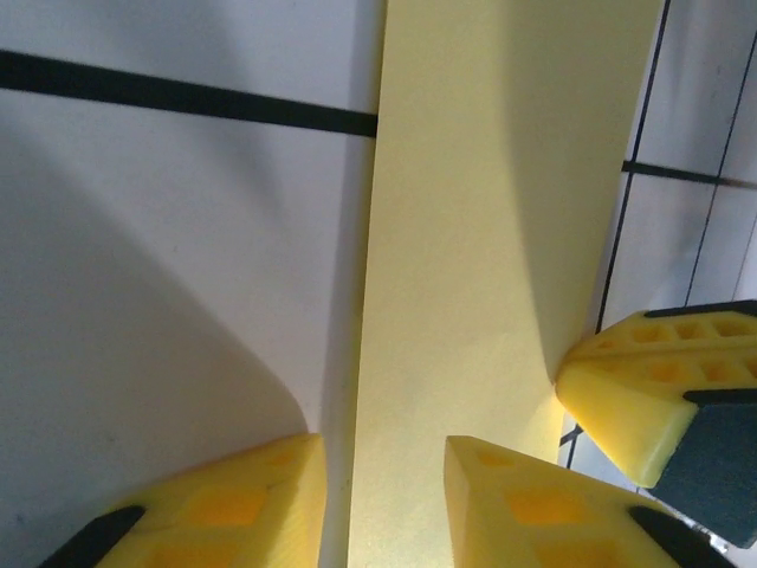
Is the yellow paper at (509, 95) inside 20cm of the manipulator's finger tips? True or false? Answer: true
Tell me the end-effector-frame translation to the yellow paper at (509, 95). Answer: 2.8cm to the right, then 6.4cm up, then 4.4cm forward
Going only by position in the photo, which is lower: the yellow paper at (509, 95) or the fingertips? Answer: the fingertips
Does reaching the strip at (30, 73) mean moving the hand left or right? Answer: left
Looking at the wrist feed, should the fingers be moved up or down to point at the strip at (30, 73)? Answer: up
